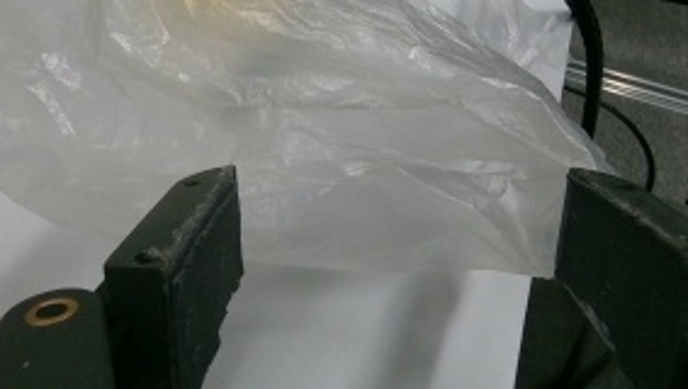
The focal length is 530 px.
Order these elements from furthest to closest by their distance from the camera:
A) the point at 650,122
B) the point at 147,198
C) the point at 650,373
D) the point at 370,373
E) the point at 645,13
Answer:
the point at 645,13 → the point at 650,122 → the point at 370,373 → the point at 147,198 → the point at 650,373

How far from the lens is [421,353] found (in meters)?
0.177

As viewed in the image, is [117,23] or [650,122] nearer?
[117,23]

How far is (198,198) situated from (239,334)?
100mm

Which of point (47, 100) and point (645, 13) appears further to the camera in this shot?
point (645, 13)

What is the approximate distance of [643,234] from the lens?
0.258 feet

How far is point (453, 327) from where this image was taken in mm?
183

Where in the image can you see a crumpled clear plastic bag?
[241, 83]

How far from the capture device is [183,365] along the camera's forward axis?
75 mm

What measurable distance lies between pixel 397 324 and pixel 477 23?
0.592ft

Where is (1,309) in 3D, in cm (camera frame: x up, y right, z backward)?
(-3.8, -11.4, -17.9)

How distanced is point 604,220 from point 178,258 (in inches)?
2.70

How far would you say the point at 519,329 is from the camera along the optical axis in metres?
0.183

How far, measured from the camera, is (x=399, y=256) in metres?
0.157

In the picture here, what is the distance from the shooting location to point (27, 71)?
13.3 centimetres

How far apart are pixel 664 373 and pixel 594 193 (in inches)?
1.20

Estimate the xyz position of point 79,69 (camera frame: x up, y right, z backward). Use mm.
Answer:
(31, -66, -131)

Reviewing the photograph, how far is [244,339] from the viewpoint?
177 mm
